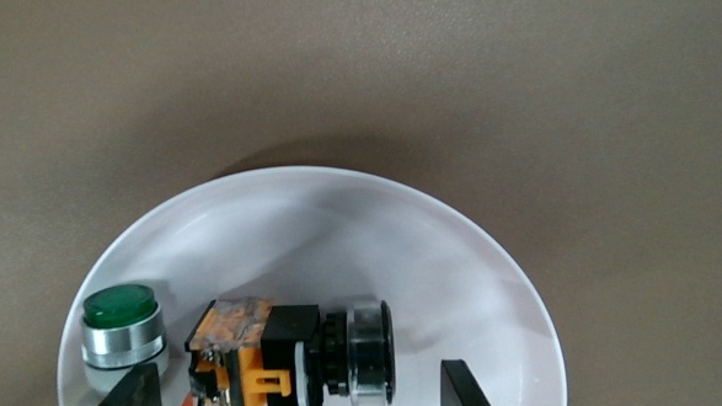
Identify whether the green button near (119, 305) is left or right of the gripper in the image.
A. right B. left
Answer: B
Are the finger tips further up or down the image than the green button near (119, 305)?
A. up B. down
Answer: B
